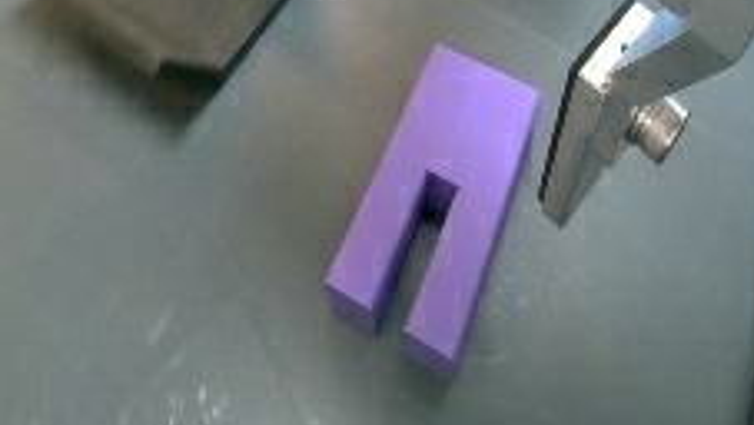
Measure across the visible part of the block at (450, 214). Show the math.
True span ≈ 5.2 cm
Edge pixels: (372, 179), (495, 235)
Apparent span = √((495 - 372)² + (235 - 179)²) = 135 px
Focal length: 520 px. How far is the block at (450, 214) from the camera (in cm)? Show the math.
Distance from the camera = focal length × true span / apparent span = 520 × 5.2 / 135 = 20.0 cm
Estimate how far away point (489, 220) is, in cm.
20.2
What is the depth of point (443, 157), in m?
0.214
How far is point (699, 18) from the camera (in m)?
0.087
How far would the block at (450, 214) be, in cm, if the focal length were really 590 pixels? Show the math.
Distance from the camera = focal length × true span / apparent span = 590 × 5.2 / 135 = 22.7 cm
